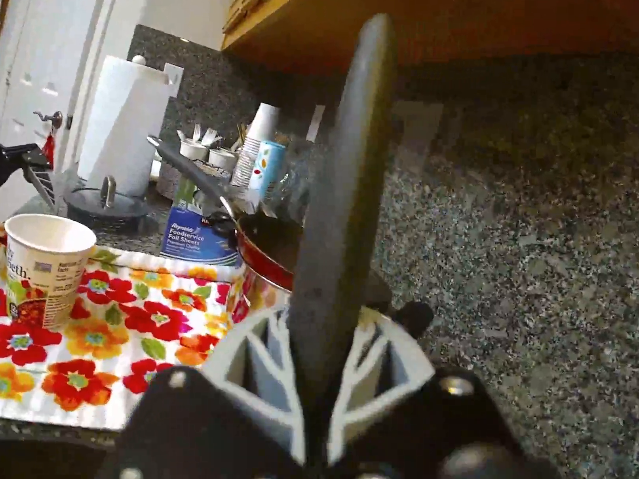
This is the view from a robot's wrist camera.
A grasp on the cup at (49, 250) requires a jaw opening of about 7.1 cm.
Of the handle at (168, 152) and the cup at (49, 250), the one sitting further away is the handle.
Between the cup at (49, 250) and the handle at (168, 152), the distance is 23.1 cm.
